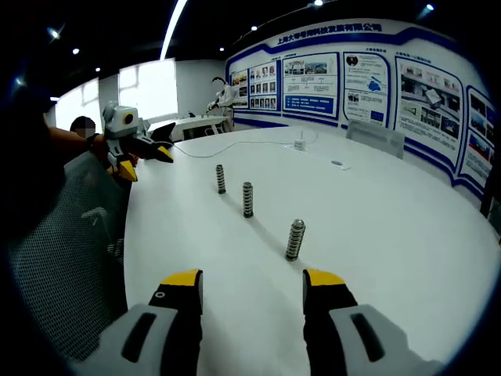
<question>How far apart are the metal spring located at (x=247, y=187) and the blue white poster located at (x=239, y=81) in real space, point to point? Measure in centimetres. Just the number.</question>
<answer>443.3</answer>
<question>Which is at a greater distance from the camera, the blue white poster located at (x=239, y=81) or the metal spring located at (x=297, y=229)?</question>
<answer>blue white poster</answer>
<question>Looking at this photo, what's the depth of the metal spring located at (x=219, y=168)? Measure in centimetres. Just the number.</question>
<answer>30.7</answer>
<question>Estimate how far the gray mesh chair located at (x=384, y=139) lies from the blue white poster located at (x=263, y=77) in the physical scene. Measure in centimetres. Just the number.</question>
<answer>303.1</answer>
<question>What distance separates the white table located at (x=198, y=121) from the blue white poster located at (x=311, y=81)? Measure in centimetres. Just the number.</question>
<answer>183.7</answer>
